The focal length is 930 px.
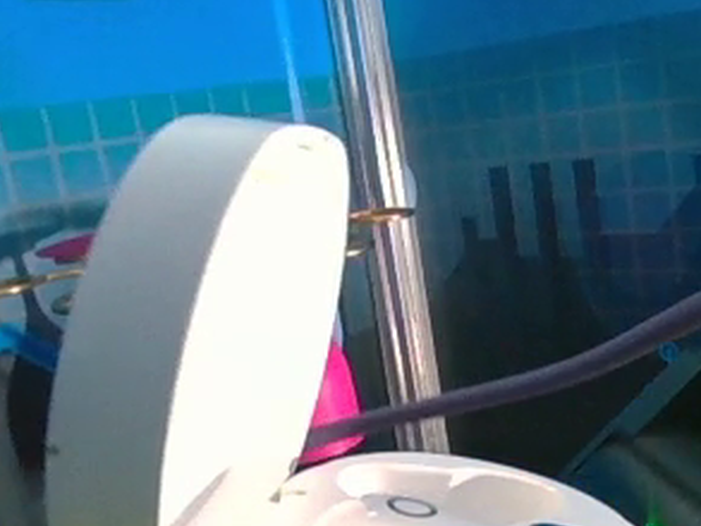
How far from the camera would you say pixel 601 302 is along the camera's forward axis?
80.8 centimetres

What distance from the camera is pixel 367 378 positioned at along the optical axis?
3.024ft

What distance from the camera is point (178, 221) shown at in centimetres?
6.4

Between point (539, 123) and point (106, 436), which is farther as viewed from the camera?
point (539, 123)

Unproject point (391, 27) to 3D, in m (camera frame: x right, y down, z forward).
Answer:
(0.040, -0.220, 0.890)

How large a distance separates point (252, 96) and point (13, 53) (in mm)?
215

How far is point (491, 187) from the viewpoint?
0.856 metres

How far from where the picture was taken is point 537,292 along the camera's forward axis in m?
0.849

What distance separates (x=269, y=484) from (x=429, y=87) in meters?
0.821

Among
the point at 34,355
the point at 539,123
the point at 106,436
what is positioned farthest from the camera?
the point at 539,123

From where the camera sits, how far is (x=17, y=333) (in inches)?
25.97

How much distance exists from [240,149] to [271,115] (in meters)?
0.782

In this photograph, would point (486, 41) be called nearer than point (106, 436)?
No

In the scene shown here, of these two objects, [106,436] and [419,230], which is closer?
[106,436]

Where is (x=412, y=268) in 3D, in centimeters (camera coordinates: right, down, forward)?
(6.3, 0.7, 92.0)

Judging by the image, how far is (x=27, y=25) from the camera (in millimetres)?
674

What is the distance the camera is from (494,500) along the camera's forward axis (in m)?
0.087

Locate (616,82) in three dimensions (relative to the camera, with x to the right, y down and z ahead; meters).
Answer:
(0.219, -0.148, 0.757)

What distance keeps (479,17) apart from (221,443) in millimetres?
788

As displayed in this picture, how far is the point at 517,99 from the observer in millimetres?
818

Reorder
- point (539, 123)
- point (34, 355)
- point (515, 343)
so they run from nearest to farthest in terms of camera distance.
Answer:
point (34, 355)
point (539, 123)
point (515, 343)

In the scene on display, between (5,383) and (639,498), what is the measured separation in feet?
1.855
